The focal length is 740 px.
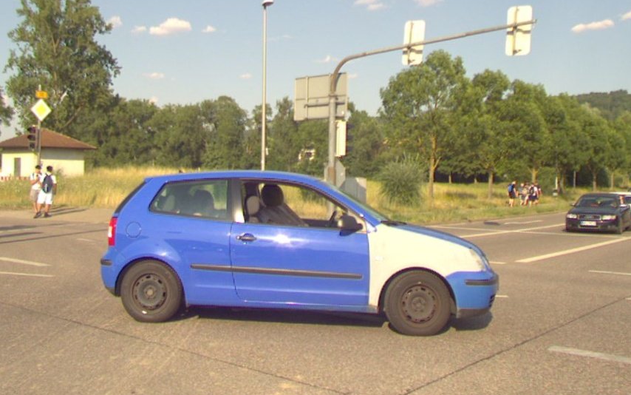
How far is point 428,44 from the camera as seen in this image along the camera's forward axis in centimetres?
2256

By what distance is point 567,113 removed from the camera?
202 feet

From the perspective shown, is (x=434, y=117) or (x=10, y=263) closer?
(x=10, y=263)

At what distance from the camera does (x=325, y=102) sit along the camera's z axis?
2555 centimetres

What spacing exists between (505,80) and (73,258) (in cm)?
4269

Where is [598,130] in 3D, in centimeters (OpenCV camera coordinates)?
(2476, -580, 6718)

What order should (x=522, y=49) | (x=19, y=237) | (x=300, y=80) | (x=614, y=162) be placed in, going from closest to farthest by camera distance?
(x=19, y=237) < (x=522, y=49) < (x=300, y=80) < (x=614, y=162)

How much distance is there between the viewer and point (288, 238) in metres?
6.63

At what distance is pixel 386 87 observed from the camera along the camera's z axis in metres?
42.1

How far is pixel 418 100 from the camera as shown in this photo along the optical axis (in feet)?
131

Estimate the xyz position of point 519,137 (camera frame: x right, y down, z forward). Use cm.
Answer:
(1305, -378, 4878)

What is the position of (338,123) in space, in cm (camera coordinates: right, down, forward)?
(76, -245, 2531)

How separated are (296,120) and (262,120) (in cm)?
130

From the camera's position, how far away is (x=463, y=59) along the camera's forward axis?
42.2 meters

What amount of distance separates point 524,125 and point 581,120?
65.2 feet

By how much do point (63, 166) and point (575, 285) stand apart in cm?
5361

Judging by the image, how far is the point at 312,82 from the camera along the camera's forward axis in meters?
26.0

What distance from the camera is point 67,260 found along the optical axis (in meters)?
12.1

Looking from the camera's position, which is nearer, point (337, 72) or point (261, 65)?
point (337, 72)

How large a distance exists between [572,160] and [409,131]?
947 inches

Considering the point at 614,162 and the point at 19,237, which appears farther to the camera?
the point at 614,162

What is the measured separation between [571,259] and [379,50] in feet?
34.1

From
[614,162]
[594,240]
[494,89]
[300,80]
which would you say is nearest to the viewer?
[594,240]
